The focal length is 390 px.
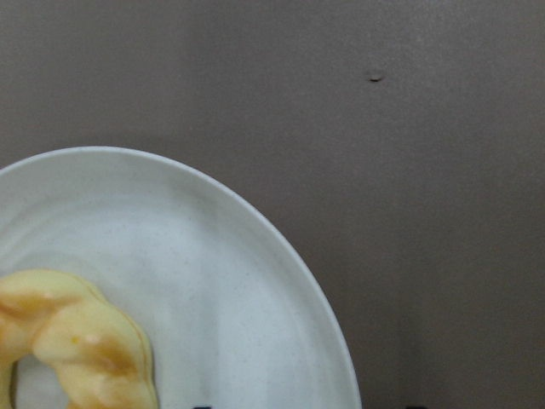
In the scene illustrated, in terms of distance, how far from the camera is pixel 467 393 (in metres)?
0.15

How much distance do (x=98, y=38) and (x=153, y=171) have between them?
7.6 cm

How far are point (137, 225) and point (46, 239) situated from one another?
44mm

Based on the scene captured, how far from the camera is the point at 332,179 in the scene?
0.16m

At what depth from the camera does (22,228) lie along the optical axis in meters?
0.18

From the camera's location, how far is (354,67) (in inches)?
6.36

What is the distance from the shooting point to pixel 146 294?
6.64 inches

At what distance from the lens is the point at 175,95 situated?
175 mm

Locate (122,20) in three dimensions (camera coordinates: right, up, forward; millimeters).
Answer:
(-70, 84, 182)

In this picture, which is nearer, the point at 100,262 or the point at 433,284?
the point at 433,284

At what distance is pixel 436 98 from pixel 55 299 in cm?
17.3

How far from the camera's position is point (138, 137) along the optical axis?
6.98 inches

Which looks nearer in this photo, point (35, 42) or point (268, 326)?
point (268, 326)

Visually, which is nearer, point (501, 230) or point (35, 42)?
point (501, 230)

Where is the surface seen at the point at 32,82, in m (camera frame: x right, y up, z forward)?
(-0.116, 0.058, 0.189)

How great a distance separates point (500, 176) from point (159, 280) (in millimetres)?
142

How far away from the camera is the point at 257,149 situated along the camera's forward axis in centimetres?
16.7

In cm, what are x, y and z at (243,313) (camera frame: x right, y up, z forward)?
(-1.2, -4.5, 16.0)

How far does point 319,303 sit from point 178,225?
0.07 meters

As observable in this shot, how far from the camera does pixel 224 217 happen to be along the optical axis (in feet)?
0.52

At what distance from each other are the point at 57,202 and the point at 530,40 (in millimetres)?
204
